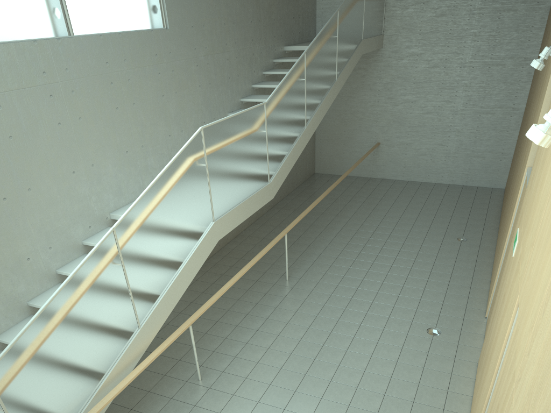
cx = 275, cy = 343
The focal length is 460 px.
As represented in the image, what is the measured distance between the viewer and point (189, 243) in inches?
195

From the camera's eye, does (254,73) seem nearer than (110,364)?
No

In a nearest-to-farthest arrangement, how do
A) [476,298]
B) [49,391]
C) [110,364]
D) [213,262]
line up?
[49,391], [110,364], [476,298], [213,262]

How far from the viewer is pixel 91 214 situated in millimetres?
5602

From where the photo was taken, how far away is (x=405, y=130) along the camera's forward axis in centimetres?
1084

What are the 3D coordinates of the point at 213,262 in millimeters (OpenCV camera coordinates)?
(-1100, -1439, 8160)

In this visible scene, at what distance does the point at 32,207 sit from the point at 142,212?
5.09 feet

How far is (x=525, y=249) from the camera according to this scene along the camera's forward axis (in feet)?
10.4

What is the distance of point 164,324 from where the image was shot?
21.6 ft

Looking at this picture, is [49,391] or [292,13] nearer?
[49,391]

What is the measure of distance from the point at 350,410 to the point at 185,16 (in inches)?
231

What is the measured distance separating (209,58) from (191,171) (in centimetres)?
353

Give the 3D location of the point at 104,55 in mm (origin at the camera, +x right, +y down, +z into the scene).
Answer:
(-1975, -3328, 5286)

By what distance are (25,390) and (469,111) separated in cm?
1061

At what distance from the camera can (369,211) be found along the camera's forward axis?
9.87 meters

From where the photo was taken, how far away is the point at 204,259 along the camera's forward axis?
17.3 ft

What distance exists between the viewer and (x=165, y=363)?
19.2 ft

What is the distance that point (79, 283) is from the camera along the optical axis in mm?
3668

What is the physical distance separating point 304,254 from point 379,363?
3277 mm

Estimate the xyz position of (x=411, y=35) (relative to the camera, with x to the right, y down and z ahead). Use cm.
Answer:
(290, -658, 977)

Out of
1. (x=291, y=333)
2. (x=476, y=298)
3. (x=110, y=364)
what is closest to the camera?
(x=110, y=364)

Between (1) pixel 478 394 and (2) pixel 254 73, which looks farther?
(2) pixel 254 73

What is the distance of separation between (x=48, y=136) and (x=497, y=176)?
962 cm
